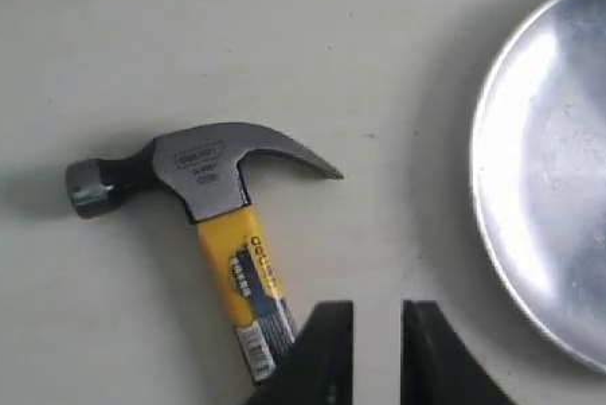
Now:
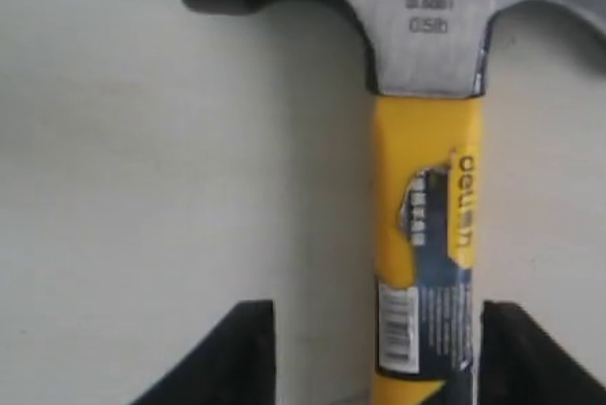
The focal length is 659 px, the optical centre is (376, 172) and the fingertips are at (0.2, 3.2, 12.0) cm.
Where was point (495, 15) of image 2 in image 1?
[238, 163]
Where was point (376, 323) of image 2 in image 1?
[243, 354]
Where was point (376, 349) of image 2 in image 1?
[249, 370]
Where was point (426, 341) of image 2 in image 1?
[274, 351]
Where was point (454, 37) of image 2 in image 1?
[223, 179]
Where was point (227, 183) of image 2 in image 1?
[130, 316]
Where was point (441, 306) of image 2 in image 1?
[274, 326]
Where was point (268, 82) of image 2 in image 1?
[136, 248]
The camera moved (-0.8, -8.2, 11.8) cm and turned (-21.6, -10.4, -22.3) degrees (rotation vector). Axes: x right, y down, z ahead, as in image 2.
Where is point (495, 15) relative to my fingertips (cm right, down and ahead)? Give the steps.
In image 1: (238, 163)
Lens distortion: small
Without the rotation = (238, 163) rotated by (21.6, 10.4, 22.3) degrees = (416, -124)
Shift in y = -124 − 15 = -139 px
Pixels from centre = -124 − 172 = -296 px
Depth = (focal length × move down − pixels from centre × move ahead) / shift = (659 × (-8.2) − (-296) × 11.8) / (-139) = (-5403.8 − (-3492.8)) / (-139) = -1911 / (-139) = 13.7 cm
Right of the camera = (x − centre x) × depth / focal length = (495 − 376) × 13.7 / 659 = 2.5 cm
Down from the camera = (y − centre y) × depth / focal length = (15 − 172) × 13.7 / 659 = -3.3 cm
From the fingertips = (right, down, depth) − fingertips = (2.5, -3.3, 13.7) − (0.2, 3.2, 12.0) = (2.3, -6.5, 1.7) cm
Would closing now pinch that exact spot? no
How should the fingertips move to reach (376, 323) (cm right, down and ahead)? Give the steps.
In image 1: (243, 354)
Lens distortion: small
Without the rotation = (243, 354) rotated by (21.6, 10.4, 22.3) degrees = (355, 67)
Shift in y = 67 − 323 = -256 px
Pixels from centre = 67 − 172 = -105 px
Depth = (focal length × move down − pixels from centre × move ahead) / shift = (659 × (-8.2) − (-105) × 11.8) / (-256) = (-5403.8 − (-1239)) / (-256) = -4164.8 / (-256) = 16.3 cm
Right of the camera = (x − centre x) × depth / focal length = (376 − 376) × 16.3 / 659 = 0.0 cm
Down from the camera = (y − centre y) × depth / focal length = (323 − 172) × 16.3 / 659 = 3.7 cm
From the fingertips = (right, down, depth) − fingertips = (0.0, 3.7, 16.3) − (0.2, 3.2, 12.0) = (-0.2, 0.5, 4.3) cm
Would closing now pinch that exact spot? no
